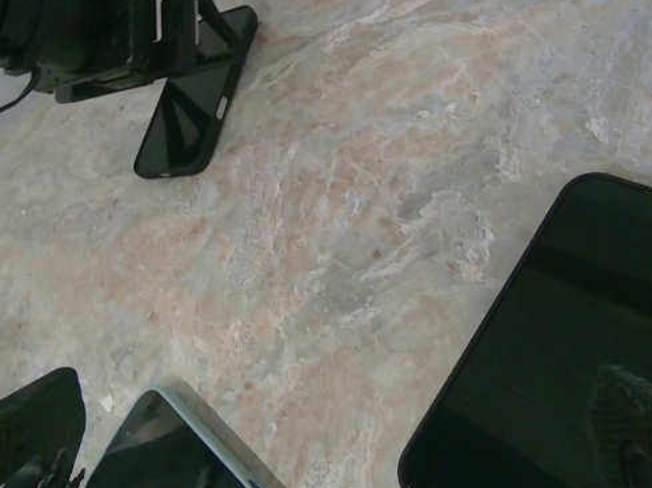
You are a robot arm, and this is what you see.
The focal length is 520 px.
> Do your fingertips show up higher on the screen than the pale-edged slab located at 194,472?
yes
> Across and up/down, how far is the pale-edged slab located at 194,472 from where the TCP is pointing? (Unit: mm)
66 millimeters left, then 149 millimeters down
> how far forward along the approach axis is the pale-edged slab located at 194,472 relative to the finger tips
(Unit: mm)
95 millimeters
